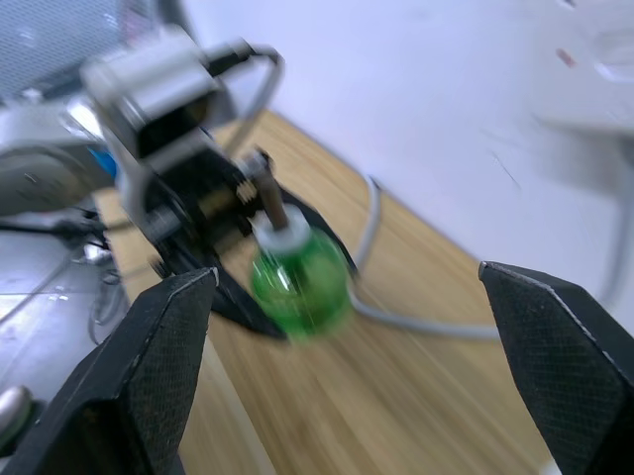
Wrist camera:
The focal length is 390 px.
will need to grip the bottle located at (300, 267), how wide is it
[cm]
5.7cm wide.

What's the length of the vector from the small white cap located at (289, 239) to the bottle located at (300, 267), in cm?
Straight line: 1.3cm.

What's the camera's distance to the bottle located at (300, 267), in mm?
It's roughly 164mm from the lens.

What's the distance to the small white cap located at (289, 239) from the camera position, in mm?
Close to 164mm.

